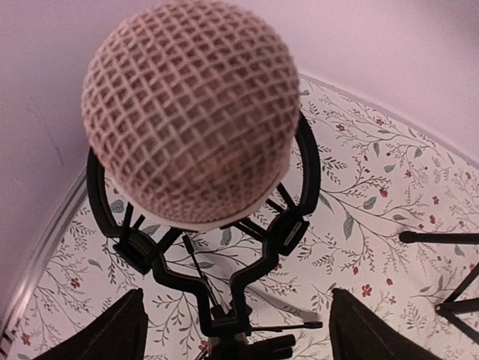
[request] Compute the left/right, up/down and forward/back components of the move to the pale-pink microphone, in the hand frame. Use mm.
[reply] left by 11, up by 79, back by 3
